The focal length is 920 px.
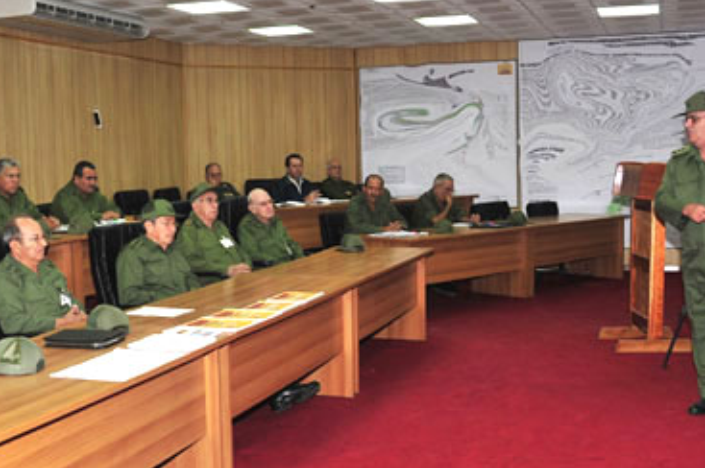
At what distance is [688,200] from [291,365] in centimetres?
229

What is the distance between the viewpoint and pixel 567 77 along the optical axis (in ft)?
42.9

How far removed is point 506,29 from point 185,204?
538cm

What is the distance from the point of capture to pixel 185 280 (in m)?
5.49

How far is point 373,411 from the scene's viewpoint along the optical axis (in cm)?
523

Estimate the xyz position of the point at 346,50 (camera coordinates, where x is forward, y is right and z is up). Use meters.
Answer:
(13.93, -0.09, 2.77)

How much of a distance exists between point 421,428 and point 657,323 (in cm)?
257

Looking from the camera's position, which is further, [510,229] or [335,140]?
[335,140]

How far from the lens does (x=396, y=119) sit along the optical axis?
1397cm

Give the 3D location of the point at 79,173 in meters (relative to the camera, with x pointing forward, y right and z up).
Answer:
(8.73, -2.62, 0.58)

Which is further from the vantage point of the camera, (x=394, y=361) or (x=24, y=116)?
(x=24, y=116)

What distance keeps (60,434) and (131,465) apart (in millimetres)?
488

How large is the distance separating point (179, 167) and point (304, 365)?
27.8ft

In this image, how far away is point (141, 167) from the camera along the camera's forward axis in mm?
11957

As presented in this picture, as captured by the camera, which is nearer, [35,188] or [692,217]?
[692,217]

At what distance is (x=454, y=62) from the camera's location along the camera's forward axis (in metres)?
13.7

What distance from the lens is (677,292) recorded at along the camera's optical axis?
9602 mm

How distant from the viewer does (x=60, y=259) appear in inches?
283

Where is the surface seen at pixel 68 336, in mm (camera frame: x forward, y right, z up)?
(3483, -1089, -394)

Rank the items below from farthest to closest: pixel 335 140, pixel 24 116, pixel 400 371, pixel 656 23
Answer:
pixel 335 140, pixel 656 23, pixel 24 116, pixel 400 371

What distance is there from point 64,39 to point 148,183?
239cm

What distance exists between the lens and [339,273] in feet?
18.6

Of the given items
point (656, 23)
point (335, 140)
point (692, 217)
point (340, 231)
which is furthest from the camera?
point (335, 140)
